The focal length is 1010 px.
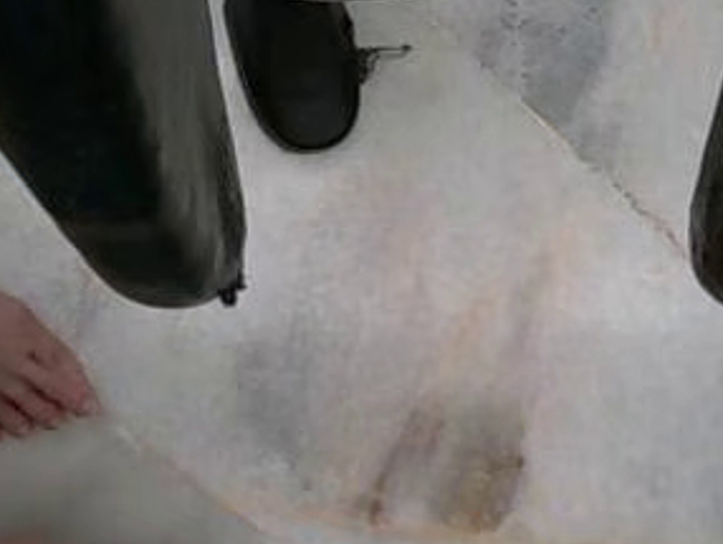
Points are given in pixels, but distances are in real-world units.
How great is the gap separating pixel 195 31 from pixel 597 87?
0.57m

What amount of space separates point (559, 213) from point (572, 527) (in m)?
0.20

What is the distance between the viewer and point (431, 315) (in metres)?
0.63

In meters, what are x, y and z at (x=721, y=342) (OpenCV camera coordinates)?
(0.236, 0.046, 0.645)

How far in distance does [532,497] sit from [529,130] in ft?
0.76

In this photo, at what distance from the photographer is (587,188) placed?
63.4 centimetres

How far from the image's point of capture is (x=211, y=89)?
9.6 centimetres

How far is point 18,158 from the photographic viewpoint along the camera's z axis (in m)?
0.07

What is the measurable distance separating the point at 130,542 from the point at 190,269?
0.57 meters

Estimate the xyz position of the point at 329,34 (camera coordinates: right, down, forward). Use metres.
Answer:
(-0.017, -0.135, 0.595)

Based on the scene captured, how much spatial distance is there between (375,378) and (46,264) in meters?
0.21

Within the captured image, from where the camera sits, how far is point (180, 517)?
2.041ft

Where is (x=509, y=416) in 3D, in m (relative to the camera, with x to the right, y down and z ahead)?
(0.095, 0.091, 0.636)

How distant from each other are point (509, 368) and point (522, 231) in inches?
3.39

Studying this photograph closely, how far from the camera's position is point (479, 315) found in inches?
24.88

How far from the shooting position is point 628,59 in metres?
0.63

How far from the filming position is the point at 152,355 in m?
0.62

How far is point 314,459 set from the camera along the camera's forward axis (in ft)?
2.06
